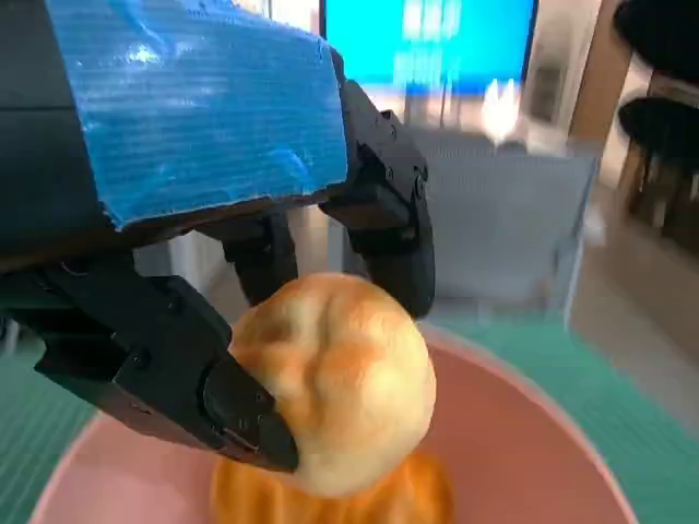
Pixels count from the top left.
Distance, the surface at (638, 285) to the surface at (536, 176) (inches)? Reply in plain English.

Roughly 69.0 inches.

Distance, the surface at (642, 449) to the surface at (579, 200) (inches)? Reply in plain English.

Roughly 26.0 inches.

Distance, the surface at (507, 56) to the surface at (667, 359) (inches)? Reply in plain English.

Roughly 52.0 inches.

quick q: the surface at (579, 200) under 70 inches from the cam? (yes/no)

yes

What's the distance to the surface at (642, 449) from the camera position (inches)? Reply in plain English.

About 11.4 inches.

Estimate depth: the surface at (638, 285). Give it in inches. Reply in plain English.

86.1 inches.

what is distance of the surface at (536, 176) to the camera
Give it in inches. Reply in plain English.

Roughly 34.0 inches.

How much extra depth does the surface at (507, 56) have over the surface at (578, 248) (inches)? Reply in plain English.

Estimated 8.2 inches.

